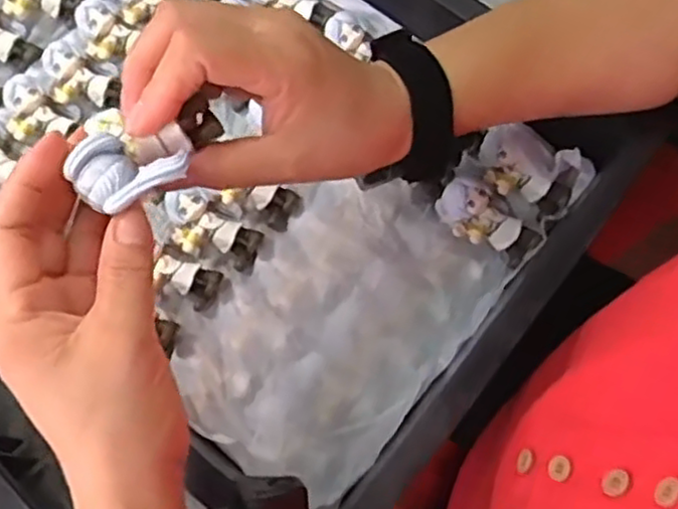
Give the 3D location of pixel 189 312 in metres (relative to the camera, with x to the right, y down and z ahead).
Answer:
(-0.090, 0.035, 0.425)

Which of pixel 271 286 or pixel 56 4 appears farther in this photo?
pixel 56 4

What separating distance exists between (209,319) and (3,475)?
0.137 m

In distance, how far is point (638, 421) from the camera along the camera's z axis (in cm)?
28.3

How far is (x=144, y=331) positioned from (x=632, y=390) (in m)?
0.196

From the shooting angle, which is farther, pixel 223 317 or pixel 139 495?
pixel 223 317

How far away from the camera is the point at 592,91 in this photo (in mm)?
353

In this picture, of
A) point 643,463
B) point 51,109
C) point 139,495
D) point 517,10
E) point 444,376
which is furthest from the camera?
point 51,109

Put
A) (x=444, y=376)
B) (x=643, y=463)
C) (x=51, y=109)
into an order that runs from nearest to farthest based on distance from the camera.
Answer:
(x=643, y=463) → (x=444, y=376) → (x=51, y=109)

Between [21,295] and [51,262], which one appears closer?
[21,295]

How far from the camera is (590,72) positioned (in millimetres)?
344

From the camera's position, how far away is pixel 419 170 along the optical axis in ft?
1.144

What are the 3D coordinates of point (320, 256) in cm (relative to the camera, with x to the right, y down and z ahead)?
(-1.1, 0.1, 43.0)

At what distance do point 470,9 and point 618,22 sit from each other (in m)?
0.105

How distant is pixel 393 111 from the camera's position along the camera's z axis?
1.033 feet

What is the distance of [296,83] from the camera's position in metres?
0.276

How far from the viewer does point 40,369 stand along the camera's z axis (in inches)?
9.68

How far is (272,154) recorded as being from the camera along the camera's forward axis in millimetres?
291

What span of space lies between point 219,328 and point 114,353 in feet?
0.570

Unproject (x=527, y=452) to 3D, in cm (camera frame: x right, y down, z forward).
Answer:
(9.0, 9.4, 33.5)

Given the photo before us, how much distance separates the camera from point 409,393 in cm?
40.0

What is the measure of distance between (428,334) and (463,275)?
0.145 feet
